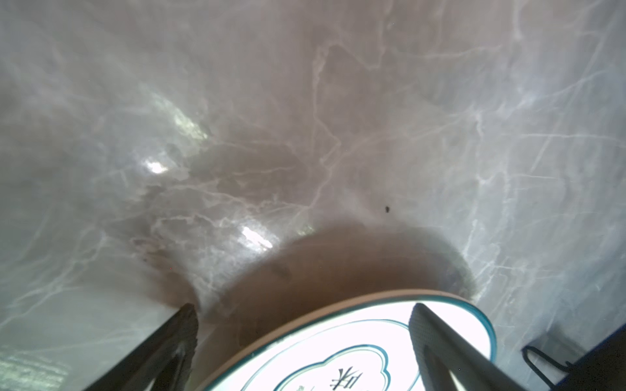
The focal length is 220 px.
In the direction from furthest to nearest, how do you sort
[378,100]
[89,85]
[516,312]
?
[516,312]
[378,100]
[89,85]

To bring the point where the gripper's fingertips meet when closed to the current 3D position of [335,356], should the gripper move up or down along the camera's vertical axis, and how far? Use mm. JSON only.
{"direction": "down", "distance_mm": 35}

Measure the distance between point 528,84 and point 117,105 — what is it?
0.515ft

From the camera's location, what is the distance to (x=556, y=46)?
0.300 ft

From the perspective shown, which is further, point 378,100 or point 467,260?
point 467,260

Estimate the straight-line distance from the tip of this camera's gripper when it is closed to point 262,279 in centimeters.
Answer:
2.4

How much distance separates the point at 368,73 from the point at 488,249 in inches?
5.07

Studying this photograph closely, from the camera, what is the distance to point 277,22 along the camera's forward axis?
2.60 inches

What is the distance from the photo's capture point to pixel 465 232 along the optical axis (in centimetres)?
12.3

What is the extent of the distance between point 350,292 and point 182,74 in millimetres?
117

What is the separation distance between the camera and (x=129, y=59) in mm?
61

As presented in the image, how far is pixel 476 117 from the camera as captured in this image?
96mm

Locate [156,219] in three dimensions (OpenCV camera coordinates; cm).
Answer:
(-5.4, 0.9, 8.0)

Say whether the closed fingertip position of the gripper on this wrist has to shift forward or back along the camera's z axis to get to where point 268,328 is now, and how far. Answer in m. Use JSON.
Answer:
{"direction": "forward", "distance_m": 0.021}

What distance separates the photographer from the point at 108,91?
63mm

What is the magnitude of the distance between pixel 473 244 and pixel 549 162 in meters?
0.055

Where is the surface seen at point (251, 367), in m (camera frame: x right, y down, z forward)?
(-0.025, 0.077, 0.102)

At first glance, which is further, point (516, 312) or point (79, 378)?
point (516, 312)

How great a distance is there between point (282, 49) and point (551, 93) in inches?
4.87

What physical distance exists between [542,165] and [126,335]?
21.9 cm

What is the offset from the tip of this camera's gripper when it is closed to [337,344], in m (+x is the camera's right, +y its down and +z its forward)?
(0.018, 0.026, 0.023)

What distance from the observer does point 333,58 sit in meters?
0.073

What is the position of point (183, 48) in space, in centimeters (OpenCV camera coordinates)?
(-3.5, -3.9, 6.3)

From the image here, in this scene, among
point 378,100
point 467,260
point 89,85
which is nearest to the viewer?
point 89,85

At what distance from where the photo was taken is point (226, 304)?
0.103 m

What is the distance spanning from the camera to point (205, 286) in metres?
0.096

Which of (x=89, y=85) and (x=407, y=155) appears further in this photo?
(x=407, y=155)
